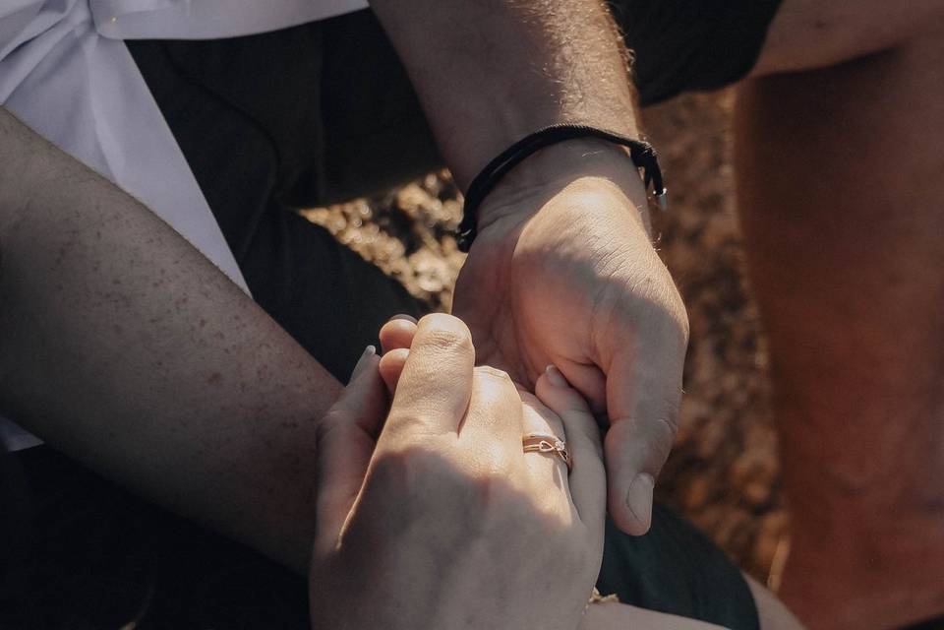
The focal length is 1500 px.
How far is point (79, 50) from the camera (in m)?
0.490
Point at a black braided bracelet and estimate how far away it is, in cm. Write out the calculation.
Position in the image: (539, 143)
Edge pixels: (468, 190), (651, 145)
Size in pixels = √((651 - 468)² + (190 - 145)²) = 188 px
Real size ≈ 6.6 cm
Distance = focal length · real size / size in pixels = 1500 · 6.6 / 188 = 52.7 cm
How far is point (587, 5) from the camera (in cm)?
55.0
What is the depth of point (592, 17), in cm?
55.0
